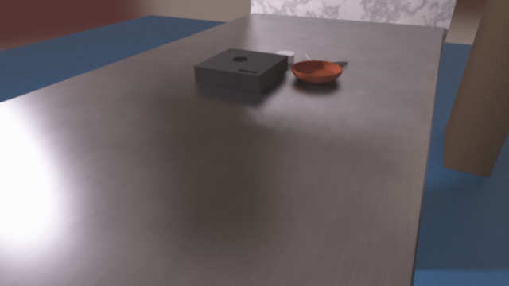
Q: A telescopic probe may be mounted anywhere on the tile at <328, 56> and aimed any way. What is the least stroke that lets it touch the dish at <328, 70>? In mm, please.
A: 18
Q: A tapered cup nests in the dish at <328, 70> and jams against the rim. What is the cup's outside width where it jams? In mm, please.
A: 76
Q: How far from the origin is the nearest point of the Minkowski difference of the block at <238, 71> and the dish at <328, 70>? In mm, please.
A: 15
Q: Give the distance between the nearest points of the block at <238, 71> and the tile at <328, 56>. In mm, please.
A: 49
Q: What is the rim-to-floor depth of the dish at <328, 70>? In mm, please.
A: 12
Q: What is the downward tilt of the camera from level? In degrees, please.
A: 31
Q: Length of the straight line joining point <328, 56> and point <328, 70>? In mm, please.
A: 70
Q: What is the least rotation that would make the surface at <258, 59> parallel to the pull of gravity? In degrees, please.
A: 90
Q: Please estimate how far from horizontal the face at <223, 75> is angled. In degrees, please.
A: 90
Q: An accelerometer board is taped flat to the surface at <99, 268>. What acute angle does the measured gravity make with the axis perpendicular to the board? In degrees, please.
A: 0
